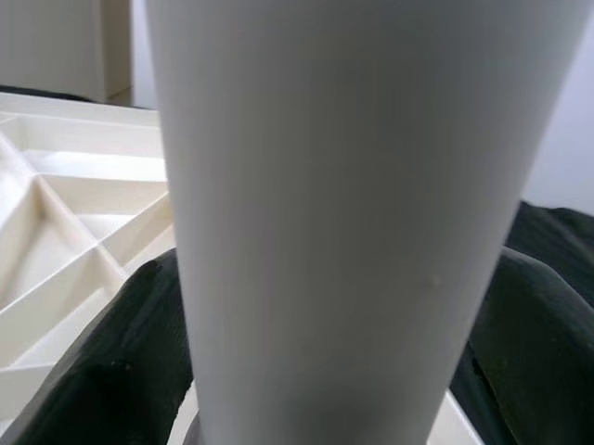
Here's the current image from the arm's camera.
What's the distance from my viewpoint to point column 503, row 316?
7.1 centimeters
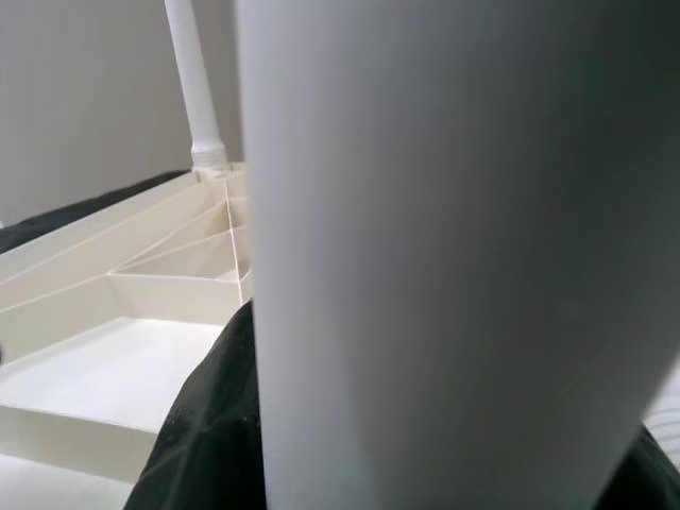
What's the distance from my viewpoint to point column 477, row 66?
4.5 centimeters
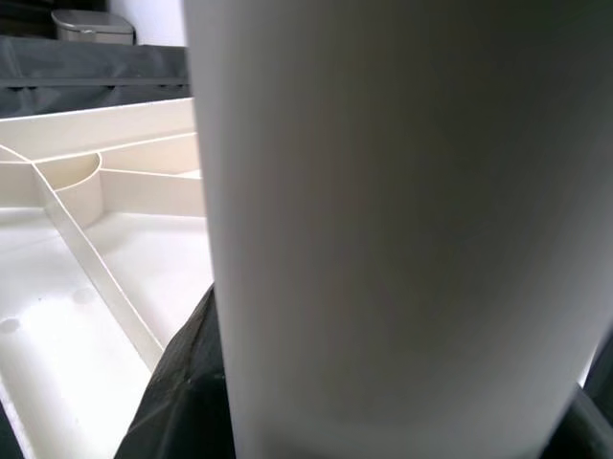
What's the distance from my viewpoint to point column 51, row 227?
22.7 centimeters
